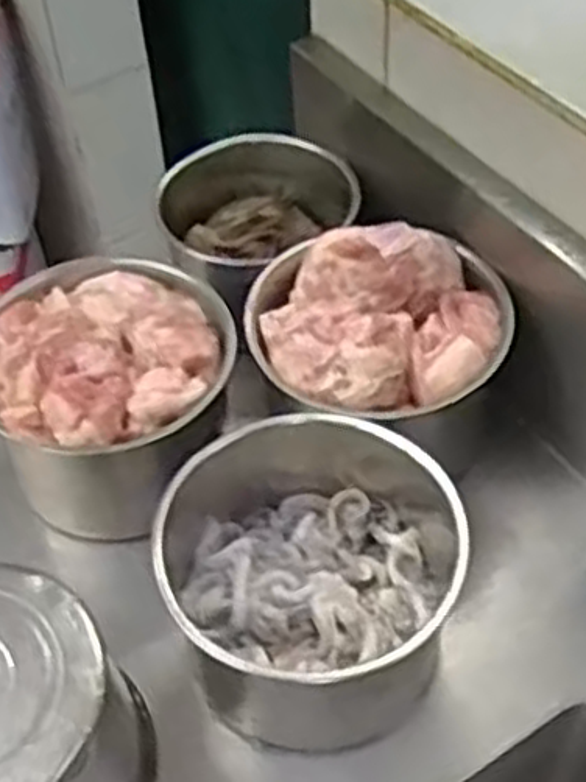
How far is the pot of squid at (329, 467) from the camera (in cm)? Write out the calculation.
Opposite edges: (309, 414), (309, 752)
Physical size ~ 20.8 cm
Size in the image = 752 - 414 = 338 px
Focal length ~ 1050 px
Depth = focal length * physical size / size in the image = 1050 * 20.8 / 338 = 64.6 cm
